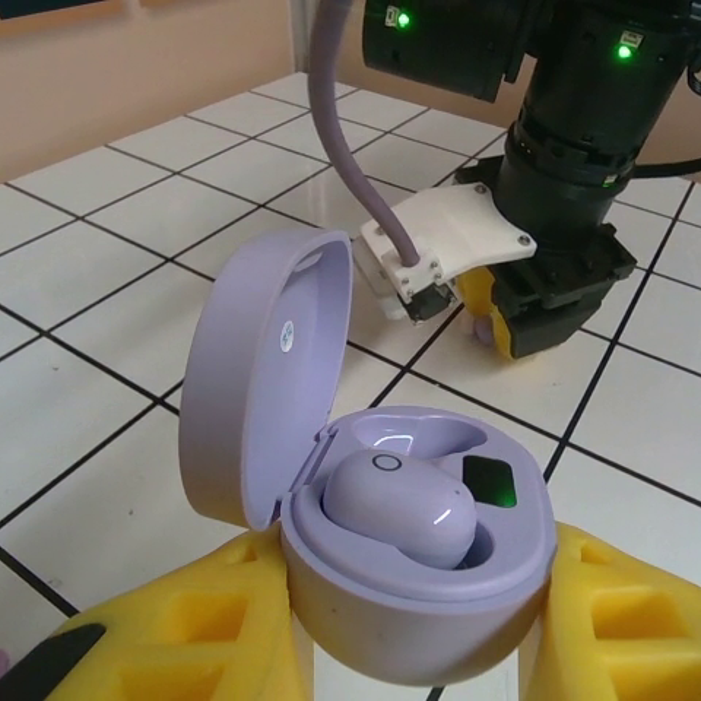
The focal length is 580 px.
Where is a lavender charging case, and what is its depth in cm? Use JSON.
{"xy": [405, 621], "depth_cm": 6.8}
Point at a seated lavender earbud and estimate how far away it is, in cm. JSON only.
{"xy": [392, 497], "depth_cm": 7.7}
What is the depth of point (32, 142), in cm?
50.7
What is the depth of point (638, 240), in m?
0.479
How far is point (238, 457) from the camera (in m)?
0.079
